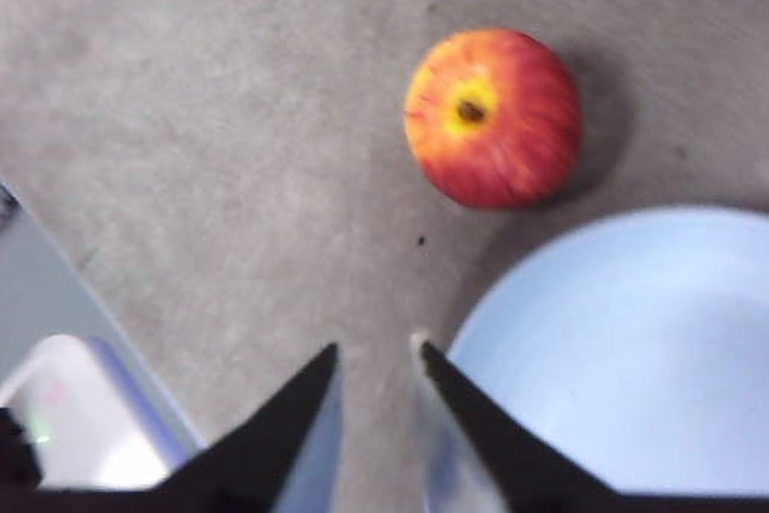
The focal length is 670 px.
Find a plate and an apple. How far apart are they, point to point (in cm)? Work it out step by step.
Plate: at (670, 351), depth ~ 27.2 cm
Apple: at (495, 119), depth ~ 25.9 cm
Difference across the image ~ 11.6 cm
Depth difference = 27.2 - 25.9 = 1.3 cm
Total distance = sqrt(difference across the image**2 + depth difference**2) = sqrt(11.6**2 + 1.3**2) = 11.7 cm
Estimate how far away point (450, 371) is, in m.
0.116
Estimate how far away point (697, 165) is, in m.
0.283
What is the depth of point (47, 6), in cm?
47.1
